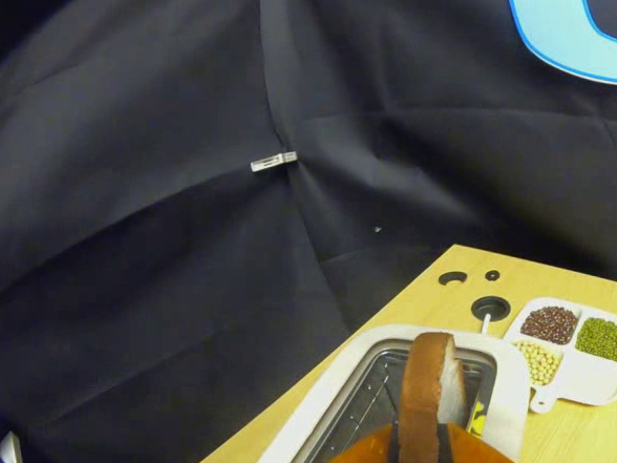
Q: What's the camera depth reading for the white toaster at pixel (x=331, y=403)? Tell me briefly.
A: 6.8in from the camera.
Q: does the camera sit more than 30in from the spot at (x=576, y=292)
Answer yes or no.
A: No
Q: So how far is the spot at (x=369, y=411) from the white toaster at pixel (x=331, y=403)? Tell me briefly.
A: About 0.9in apart.
